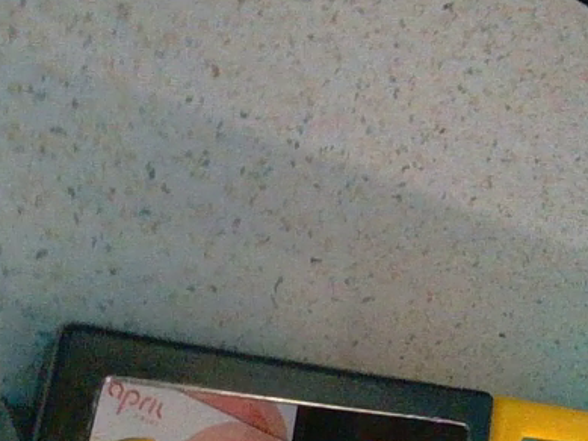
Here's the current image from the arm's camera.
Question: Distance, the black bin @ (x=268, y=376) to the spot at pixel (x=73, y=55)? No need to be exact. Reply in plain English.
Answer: 13 cm or so.

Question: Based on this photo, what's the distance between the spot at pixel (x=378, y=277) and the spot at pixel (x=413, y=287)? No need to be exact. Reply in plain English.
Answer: Estimated: 2 cm.

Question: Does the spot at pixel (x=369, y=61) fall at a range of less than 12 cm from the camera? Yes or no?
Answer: No

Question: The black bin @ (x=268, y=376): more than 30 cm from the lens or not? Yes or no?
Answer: No

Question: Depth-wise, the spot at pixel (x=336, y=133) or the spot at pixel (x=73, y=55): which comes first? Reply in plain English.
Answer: Closer: the spot at pixel (x=73, y=55)

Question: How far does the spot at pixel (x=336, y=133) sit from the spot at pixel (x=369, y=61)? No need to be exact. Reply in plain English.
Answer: Around 4 cm, point to point.

